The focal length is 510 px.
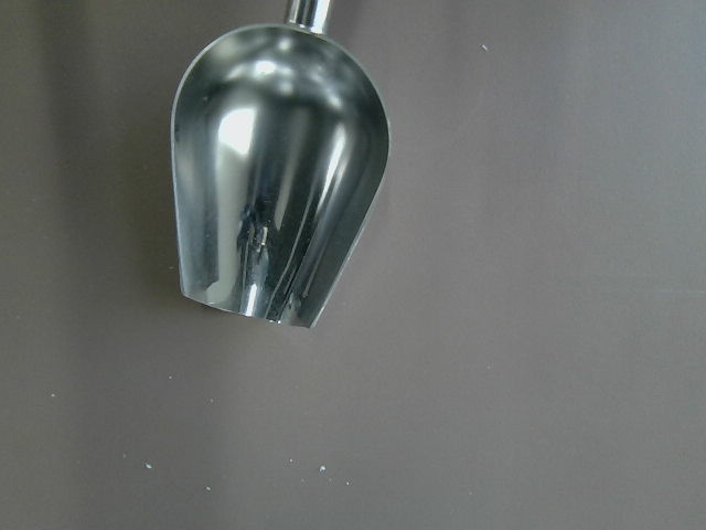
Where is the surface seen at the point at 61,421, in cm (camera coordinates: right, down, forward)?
(-17.0, 9.2, 29.6)

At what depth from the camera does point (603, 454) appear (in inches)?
11.96

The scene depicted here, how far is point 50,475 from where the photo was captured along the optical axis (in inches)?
11.93

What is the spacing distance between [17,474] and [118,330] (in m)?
0.11

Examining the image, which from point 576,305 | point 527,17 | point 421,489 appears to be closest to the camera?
point 527,17

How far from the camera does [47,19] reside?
0.829 ft

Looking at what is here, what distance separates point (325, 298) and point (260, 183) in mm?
72

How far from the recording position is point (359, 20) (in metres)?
0.26

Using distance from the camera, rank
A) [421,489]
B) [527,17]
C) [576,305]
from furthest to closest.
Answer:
[421,489] > [576,305] > [527,17]

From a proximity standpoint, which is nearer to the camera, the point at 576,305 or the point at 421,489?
the point at 576,305

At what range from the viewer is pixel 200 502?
30.7 centimetres

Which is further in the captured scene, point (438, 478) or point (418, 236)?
point (438, 478)

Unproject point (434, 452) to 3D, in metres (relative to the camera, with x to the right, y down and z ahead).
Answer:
(0.048, 0.112, 0.301)

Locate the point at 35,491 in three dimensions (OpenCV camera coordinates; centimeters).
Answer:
(-19.1, 13.8, 30.5)

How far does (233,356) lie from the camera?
11.36 inches

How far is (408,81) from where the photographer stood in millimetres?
262

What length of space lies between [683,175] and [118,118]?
299 millimetres

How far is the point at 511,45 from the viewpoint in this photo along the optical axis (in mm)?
259

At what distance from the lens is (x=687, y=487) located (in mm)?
308

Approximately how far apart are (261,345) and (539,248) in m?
0.16

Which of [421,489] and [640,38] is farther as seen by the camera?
[421,489]

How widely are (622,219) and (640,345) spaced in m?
0.07

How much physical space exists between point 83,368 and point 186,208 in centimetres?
11.3
